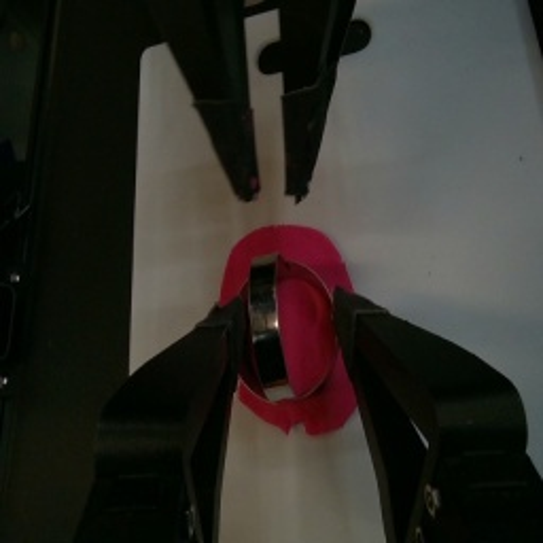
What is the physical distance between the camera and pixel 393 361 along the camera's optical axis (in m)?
0.089

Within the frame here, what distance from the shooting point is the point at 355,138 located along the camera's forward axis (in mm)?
213

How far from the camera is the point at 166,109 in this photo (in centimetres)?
25.2

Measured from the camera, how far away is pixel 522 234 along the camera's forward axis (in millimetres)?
180

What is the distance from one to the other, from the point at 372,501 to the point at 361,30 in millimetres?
222

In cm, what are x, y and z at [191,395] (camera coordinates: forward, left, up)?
(7.8, 1.8, -2.2)

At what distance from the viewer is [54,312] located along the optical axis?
0.777ft

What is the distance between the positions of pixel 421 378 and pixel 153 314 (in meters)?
0.180

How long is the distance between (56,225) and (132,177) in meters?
0.068

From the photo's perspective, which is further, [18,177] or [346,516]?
[18,177]

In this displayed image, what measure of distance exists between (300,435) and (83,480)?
0.138 meters

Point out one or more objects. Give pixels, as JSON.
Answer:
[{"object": "red dough disc", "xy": [295, 266]}]

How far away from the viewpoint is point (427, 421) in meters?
0.074

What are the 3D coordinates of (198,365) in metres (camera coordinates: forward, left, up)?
(0.090, 0.019, -0.019)

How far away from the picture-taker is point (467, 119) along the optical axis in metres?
0.199

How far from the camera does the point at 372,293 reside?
0.627 feet

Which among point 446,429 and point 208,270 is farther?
point 208,270

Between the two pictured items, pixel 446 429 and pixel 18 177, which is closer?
pixel 446 429
